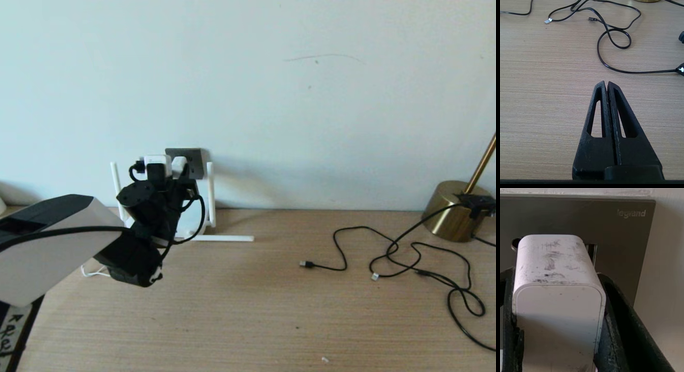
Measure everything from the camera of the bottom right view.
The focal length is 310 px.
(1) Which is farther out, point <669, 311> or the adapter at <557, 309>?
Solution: Looks like point <669, 311>.
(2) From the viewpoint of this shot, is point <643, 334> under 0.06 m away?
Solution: no
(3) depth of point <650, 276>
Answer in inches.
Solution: Close to 7.0 in.
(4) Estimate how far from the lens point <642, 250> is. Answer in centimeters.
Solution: Somewhere near 16.3 cm.
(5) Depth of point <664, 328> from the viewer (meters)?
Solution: About 0.192 m from the camera.
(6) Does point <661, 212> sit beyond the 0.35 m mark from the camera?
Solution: no
